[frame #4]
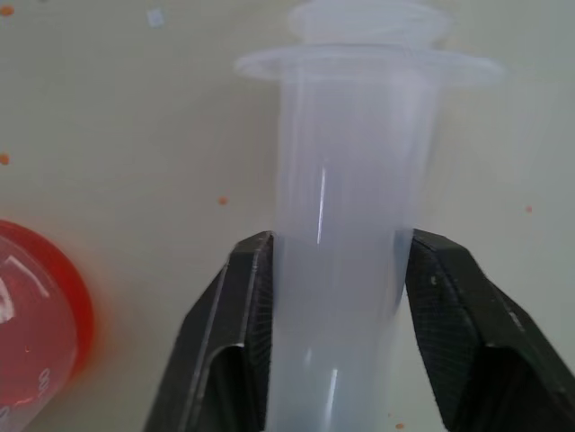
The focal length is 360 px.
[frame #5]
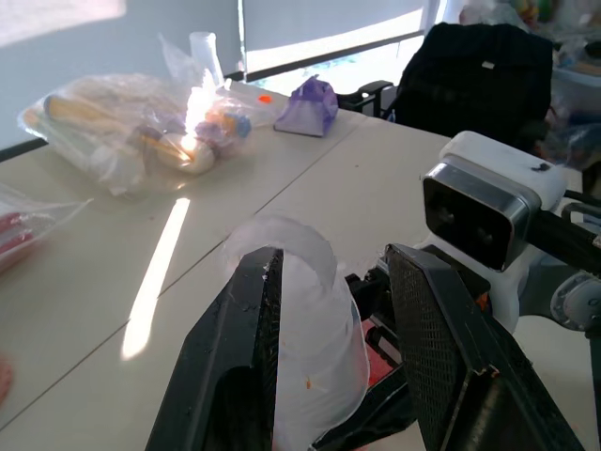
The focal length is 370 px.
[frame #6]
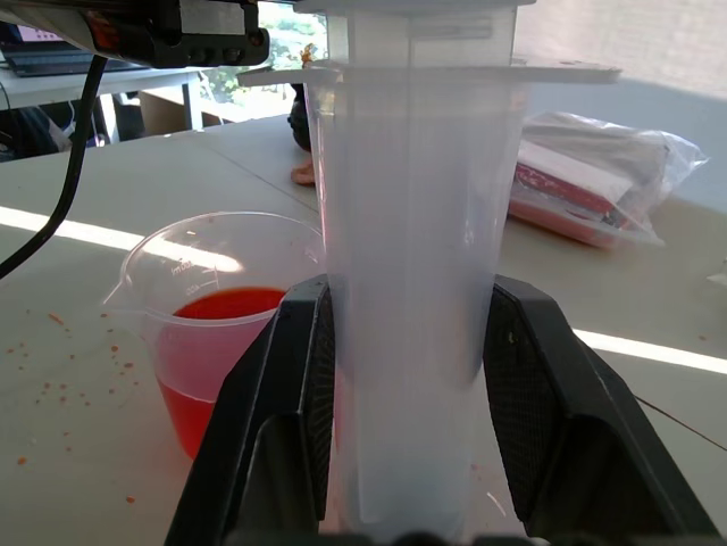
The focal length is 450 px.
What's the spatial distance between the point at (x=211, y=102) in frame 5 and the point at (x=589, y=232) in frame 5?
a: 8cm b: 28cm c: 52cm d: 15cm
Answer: c
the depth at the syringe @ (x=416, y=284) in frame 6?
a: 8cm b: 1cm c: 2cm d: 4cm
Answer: a
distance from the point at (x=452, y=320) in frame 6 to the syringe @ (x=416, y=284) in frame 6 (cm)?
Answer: 1cm
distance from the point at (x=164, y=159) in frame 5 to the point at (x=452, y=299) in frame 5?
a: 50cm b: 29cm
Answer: a
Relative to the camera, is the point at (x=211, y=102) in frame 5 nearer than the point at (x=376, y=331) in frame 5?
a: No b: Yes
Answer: a
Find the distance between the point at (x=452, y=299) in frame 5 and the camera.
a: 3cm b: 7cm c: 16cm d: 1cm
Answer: b
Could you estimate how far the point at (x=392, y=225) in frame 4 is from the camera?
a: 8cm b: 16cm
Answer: a
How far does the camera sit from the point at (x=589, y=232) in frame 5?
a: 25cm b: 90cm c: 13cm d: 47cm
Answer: c
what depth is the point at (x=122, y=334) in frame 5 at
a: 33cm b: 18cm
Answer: a
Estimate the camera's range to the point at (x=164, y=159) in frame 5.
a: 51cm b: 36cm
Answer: a
